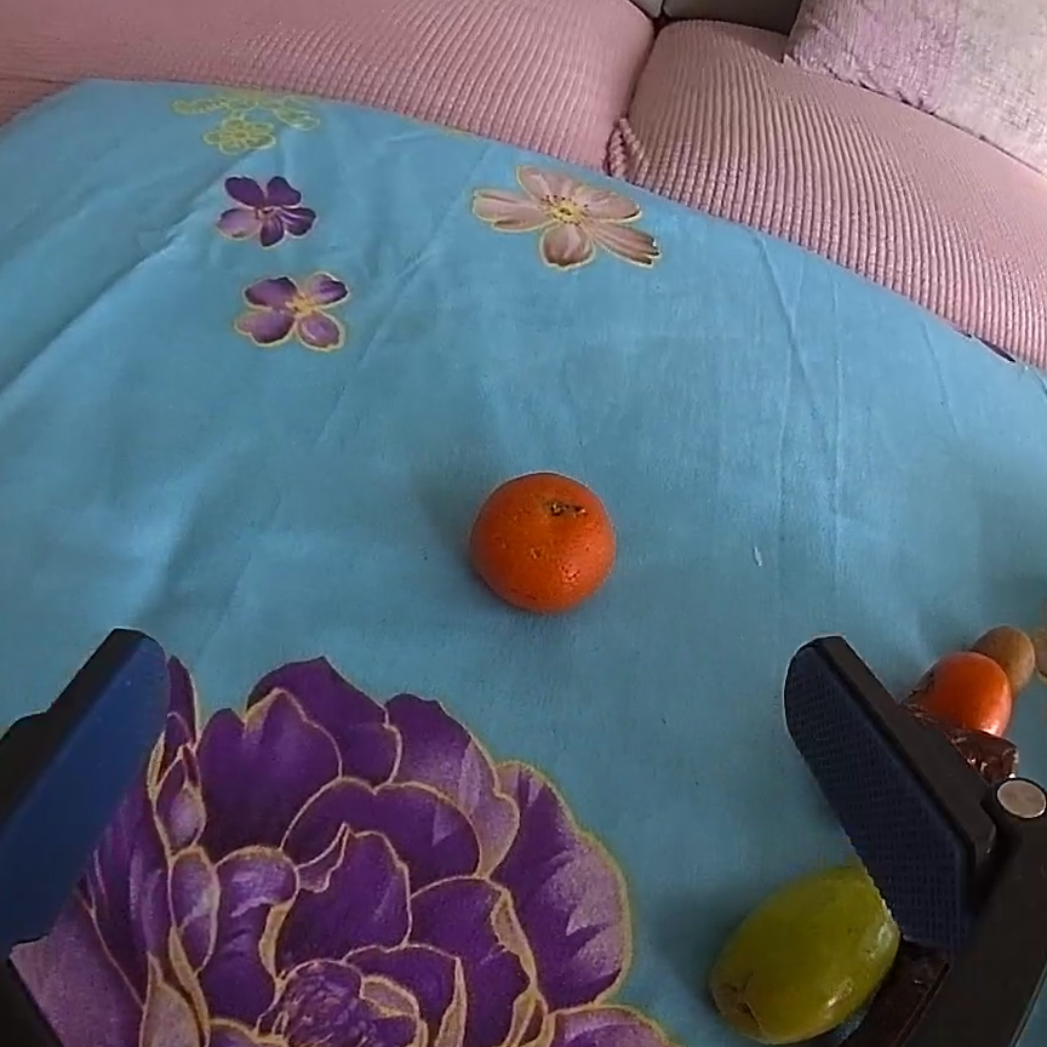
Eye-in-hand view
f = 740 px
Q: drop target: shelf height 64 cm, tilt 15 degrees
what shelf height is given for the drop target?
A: the shelf height is 64 cm.
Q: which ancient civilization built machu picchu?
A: the inca built machu picchu.
Q: What's the actual width across the lone orange located at column 542, row 558?
A: roughly 3.9 centimeters
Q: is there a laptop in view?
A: no, there isn't one.
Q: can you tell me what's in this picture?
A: a gripper is reaching over a blue flowered cloth with some fruit on it, and there's pink ribbed upholstery behind.
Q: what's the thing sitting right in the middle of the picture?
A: it's a small orange citrus fruit, like a mandarin.
Q: Quick one: the green fruit located at column 804, row 972 or the blue flowered cloth located at column 216, row 436, which is farther out from the camera?
A: the blue flowered cloth
